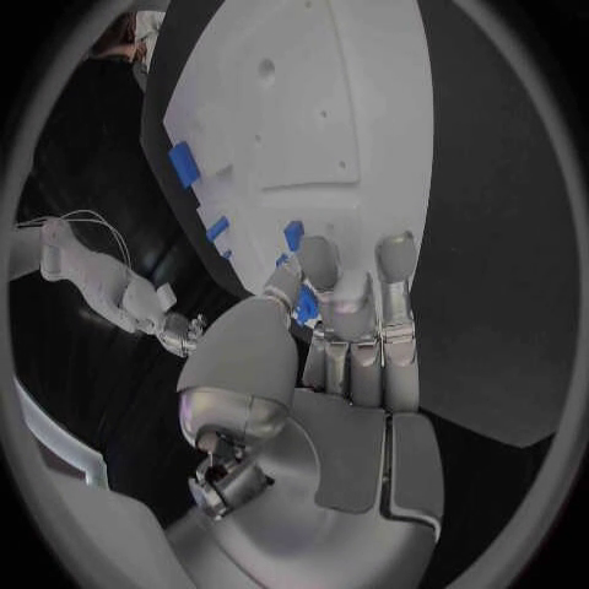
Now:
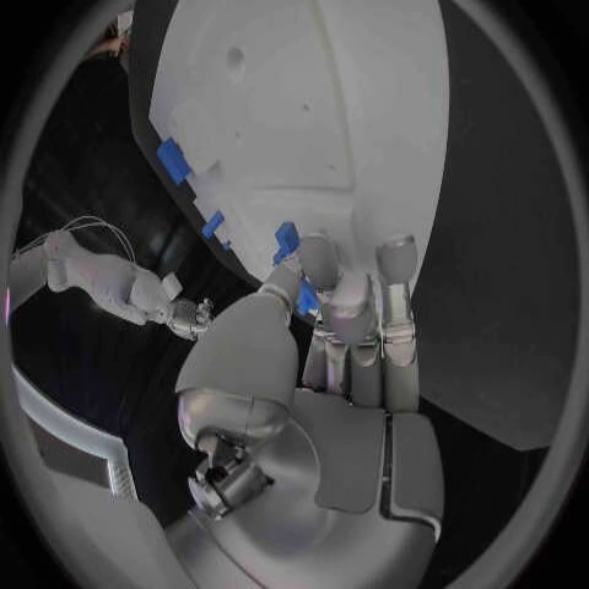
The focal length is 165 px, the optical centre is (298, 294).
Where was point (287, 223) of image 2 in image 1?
[295, 222]
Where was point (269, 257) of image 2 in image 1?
[270, 263]
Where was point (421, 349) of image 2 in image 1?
[421, 350]
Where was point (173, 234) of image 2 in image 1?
[166, 252]
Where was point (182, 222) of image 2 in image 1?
[178, 239]
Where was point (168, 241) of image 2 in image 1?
[161, 258]
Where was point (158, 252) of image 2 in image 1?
[151, 267]
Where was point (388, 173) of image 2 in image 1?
[388, 169]
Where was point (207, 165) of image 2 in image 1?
[220, 166]
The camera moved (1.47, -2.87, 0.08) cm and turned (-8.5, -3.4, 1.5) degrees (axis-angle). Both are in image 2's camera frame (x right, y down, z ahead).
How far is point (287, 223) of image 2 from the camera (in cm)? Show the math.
Same point in image 1: (295, 222)
Lens distortion: too large to triangulate
Estimated depth ≈ 15.1 cm
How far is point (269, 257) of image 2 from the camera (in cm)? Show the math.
Same point in image 1: (270, 263)
Lens distortion: too large to triangulate
Estimated depth ≈ 26.7 cm
